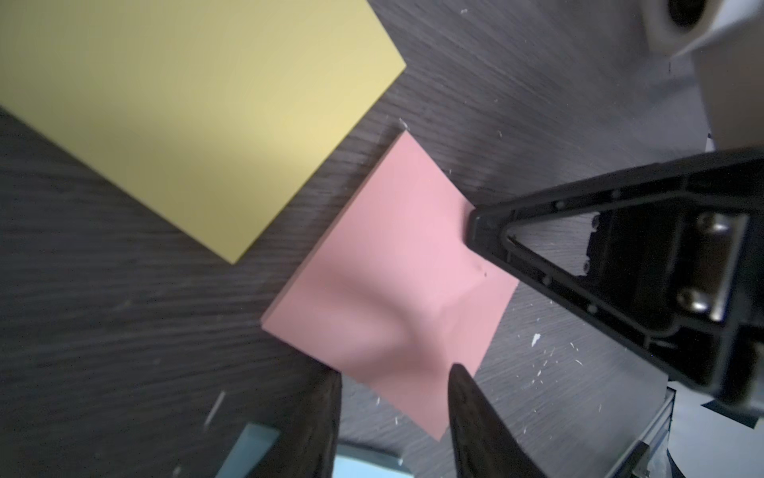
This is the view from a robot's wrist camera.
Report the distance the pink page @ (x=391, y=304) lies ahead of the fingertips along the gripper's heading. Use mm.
11

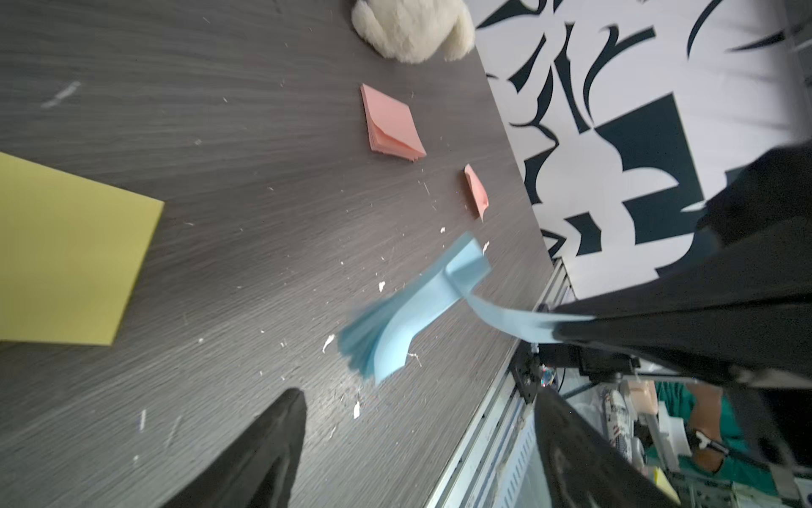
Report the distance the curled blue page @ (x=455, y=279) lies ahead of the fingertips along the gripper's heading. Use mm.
38

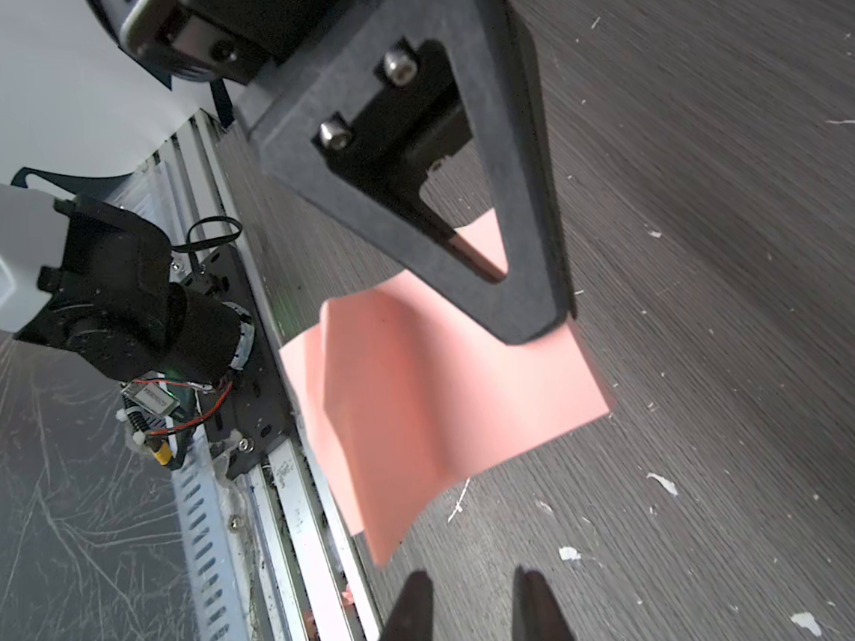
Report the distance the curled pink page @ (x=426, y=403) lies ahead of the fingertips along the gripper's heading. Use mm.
40

